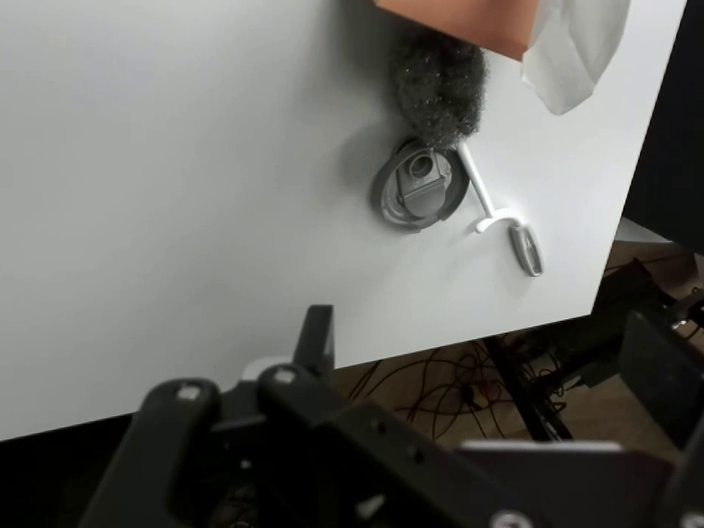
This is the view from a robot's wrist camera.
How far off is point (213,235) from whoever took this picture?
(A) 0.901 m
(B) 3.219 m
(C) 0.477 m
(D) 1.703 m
(C) 0.477 m
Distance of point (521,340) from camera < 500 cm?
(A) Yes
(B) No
(A) Yes
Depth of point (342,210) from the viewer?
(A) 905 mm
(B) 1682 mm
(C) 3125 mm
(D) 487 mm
(D) 487 mm
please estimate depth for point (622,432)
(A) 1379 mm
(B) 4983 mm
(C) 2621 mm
(C) 2621 mm
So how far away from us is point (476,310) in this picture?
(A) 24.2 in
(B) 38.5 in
(A) 24.2 in
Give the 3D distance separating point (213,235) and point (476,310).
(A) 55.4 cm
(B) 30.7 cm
(B) 30.7 cm
